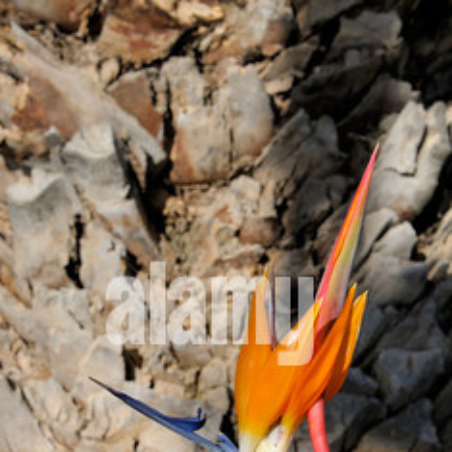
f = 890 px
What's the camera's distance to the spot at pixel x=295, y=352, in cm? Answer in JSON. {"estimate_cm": 46.6}
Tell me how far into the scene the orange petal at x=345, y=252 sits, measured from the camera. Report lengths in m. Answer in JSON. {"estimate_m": 0.459}
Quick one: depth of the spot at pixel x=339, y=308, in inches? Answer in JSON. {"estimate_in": 18.6}
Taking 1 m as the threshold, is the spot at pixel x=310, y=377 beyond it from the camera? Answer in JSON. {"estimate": false}
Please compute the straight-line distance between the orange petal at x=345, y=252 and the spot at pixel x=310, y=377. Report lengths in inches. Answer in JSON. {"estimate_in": 2.7}
